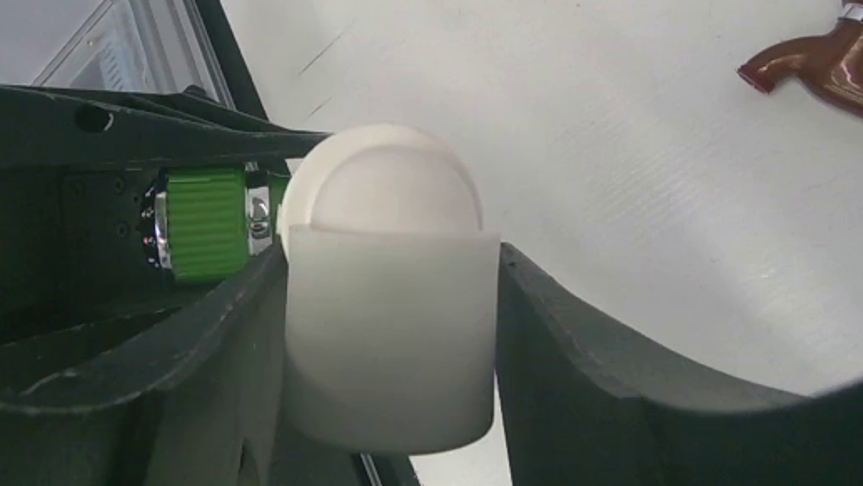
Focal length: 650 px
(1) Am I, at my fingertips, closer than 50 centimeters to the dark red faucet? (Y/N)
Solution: Y
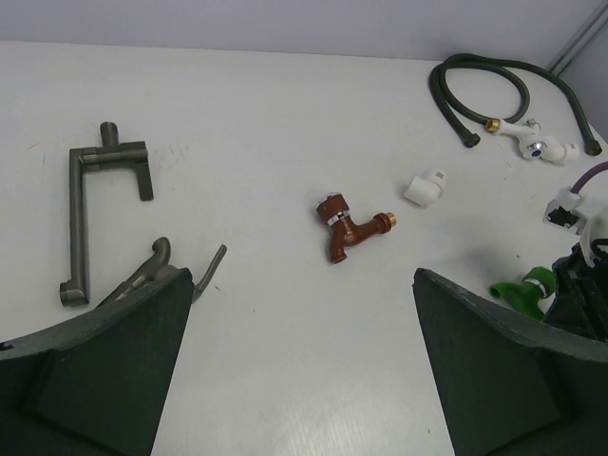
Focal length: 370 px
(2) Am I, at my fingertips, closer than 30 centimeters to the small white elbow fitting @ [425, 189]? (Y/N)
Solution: N
